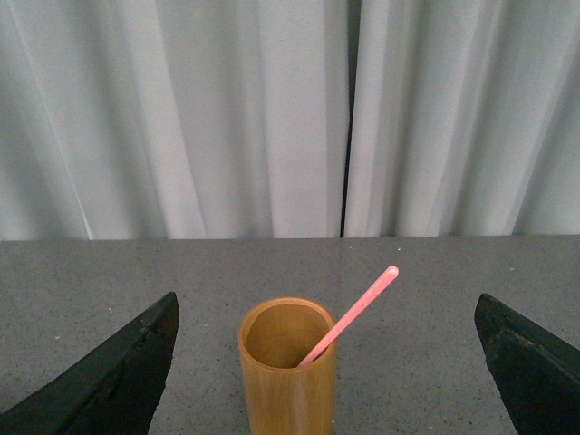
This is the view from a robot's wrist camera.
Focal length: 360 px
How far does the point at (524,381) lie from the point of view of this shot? 81 mm
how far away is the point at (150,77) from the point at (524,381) 560 mm
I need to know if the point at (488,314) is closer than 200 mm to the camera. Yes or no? Yes
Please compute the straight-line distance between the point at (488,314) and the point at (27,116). 719 mm
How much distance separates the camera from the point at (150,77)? 516 mm
